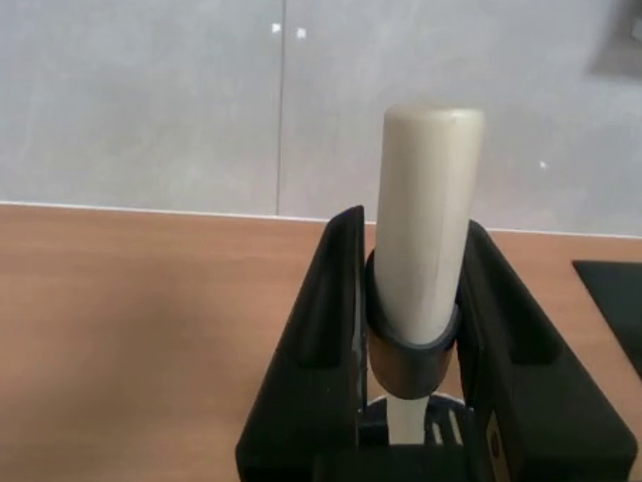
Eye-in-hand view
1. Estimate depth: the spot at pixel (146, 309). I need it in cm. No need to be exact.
46 cm.
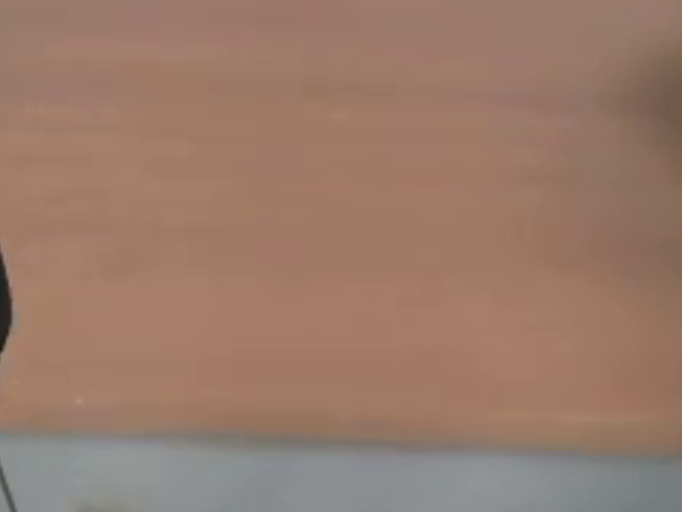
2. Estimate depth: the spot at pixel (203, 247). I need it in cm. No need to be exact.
41 cm.
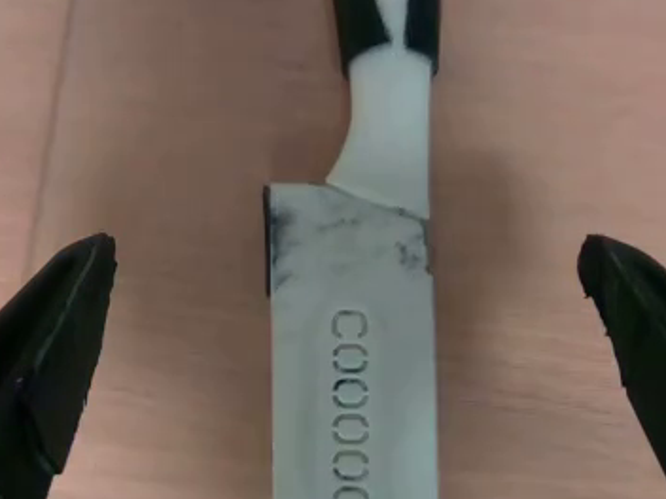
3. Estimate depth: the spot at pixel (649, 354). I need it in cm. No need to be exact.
11 cm.
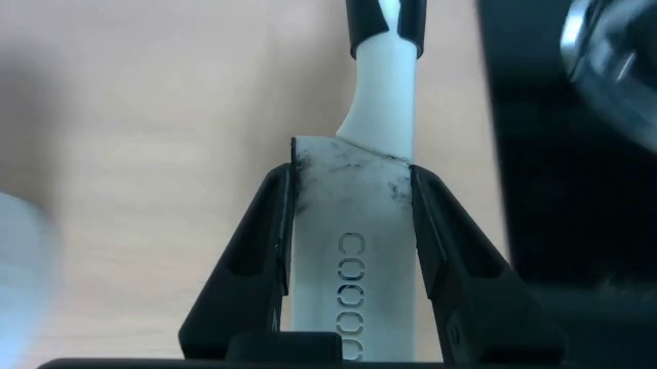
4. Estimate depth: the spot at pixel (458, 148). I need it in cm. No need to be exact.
25 cm.
